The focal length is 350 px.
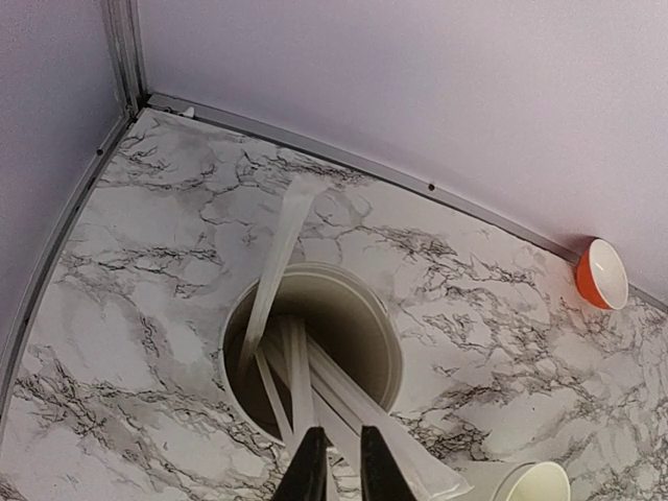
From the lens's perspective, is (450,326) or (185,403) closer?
(185,403)

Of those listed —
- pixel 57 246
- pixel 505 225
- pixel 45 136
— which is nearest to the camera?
pixel 45 136

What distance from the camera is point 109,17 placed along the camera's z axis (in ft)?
0.888

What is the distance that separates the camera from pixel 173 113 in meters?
0.399

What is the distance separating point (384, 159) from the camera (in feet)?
1.493

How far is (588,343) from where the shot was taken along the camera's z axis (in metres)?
0.451

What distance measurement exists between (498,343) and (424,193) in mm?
217

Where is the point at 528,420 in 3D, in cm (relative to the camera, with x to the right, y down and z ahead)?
(24.1, 20.8, 37.4)

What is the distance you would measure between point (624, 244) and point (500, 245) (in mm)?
264

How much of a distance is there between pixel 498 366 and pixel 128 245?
0.441m

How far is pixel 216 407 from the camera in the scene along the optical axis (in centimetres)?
28.9

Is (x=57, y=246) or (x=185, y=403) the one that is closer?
(x=185, y=403)

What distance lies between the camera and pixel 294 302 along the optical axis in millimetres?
258

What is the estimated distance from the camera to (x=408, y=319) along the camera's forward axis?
0.378 metres

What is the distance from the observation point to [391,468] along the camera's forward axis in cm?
7.0

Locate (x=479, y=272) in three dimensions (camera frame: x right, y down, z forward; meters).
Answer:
(0.180, 0.020, 0.431)

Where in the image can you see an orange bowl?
(600, 273)
